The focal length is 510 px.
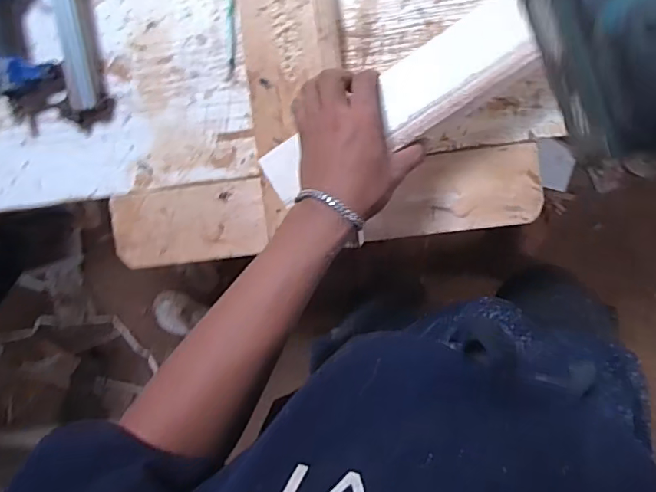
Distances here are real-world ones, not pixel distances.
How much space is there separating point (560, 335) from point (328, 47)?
0.401m

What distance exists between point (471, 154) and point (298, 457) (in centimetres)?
37.4

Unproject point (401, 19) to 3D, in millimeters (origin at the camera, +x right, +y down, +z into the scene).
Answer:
(80, -246, 530)

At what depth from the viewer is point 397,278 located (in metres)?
1.408

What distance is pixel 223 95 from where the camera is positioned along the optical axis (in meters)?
0.585

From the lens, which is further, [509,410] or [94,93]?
[94,93]

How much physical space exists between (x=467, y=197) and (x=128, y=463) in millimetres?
390

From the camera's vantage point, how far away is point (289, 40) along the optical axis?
0.543 m

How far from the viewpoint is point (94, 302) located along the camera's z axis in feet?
5.479

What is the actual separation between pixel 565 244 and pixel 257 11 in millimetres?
1119

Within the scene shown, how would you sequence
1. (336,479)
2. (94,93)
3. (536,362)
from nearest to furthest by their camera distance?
(336,479)
(536,362)
(94,93)

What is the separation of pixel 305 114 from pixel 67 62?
1.056 feet

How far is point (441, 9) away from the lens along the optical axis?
20.54 inches

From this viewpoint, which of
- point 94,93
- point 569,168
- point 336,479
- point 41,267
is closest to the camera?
point 336,479

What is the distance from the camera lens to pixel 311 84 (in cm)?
45.8

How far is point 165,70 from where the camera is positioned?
590mm

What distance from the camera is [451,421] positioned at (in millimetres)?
371

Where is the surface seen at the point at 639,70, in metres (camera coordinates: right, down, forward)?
(0.165, -0.093, 0.253)

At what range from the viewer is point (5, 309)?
1663 mm

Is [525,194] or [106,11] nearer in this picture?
[525,194]

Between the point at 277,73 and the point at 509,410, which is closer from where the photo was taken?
the point at 509,410

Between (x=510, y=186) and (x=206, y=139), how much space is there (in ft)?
1.137

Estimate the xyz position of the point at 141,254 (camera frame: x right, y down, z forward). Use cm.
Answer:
(-22.0, 0.6, 63.5)
